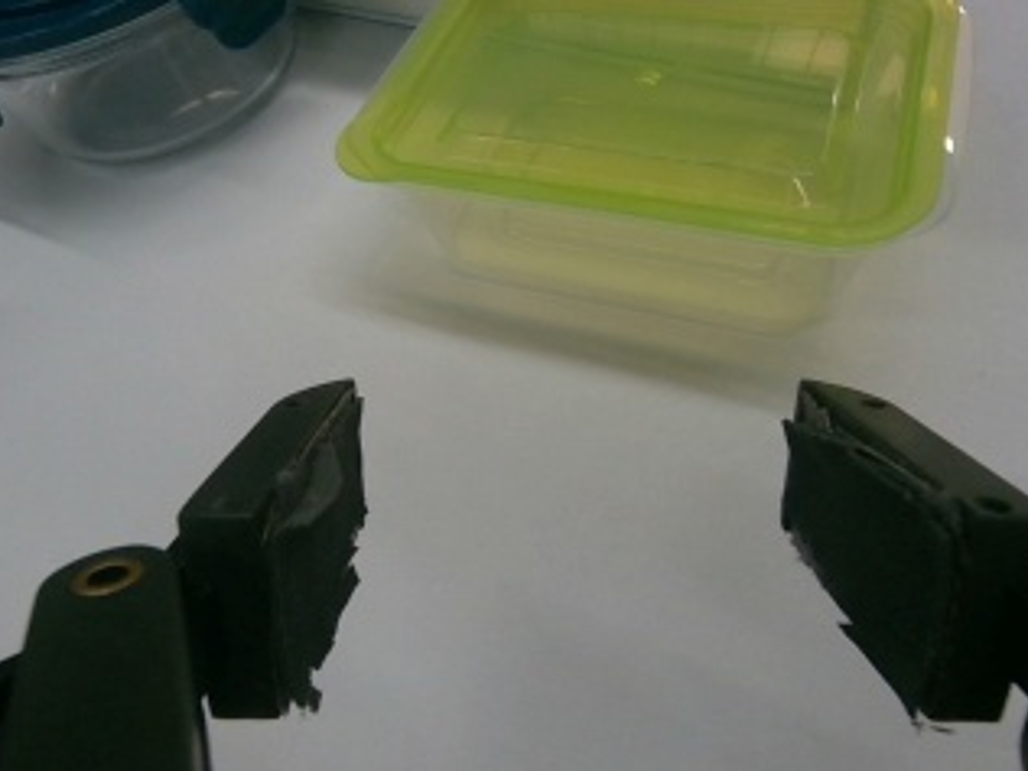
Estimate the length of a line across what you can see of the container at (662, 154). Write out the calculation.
Actual size ≈ 15.1 cm
Edge pixels: (343, 165), (951, 165)
Size in pixels = 951 - 343 = 608 px
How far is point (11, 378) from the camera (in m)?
0.24
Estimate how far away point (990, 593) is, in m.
0.07
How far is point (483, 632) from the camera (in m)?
0.17
